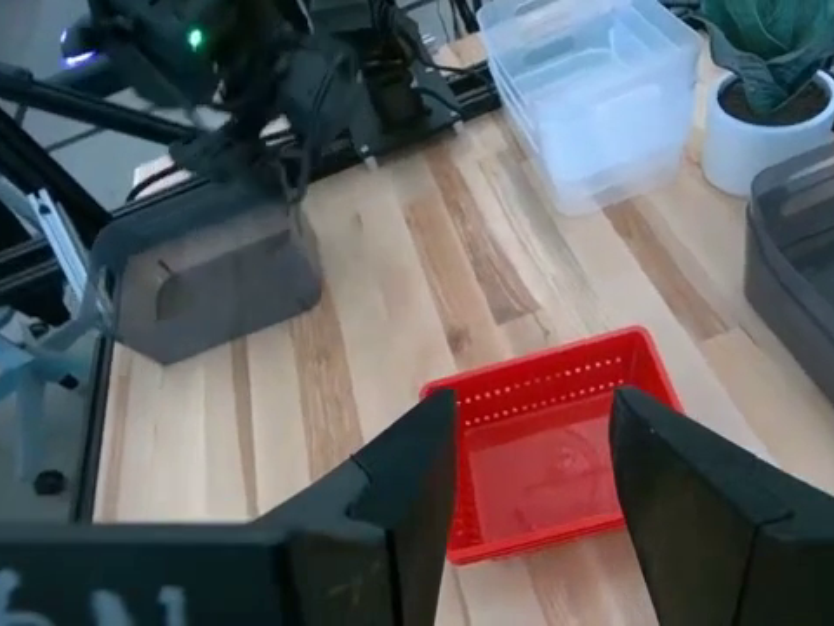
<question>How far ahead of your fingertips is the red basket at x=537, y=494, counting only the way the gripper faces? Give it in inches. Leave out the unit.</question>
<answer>8.7</answer>
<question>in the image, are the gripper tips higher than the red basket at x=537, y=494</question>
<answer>yes</answer>
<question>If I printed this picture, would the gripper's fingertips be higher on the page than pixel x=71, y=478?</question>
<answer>yes</answer>
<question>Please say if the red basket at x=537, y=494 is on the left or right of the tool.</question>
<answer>right</answer>
